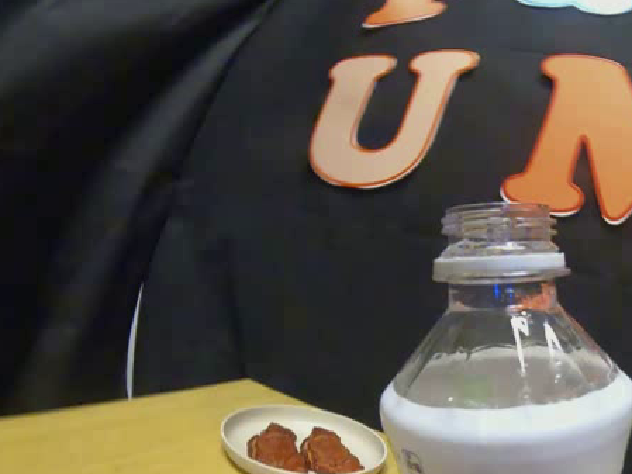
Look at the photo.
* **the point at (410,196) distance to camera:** 714 mm
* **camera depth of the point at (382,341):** 687 mm
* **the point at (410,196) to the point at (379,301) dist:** 193 mm
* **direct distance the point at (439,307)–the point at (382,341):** 114 mm
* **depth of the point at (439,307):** 637 mm
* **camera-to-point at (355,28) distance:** 956 mm
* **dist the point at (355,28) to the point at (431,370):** 1040 mm
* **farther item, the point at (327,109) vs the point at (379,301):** The point at (327,109)
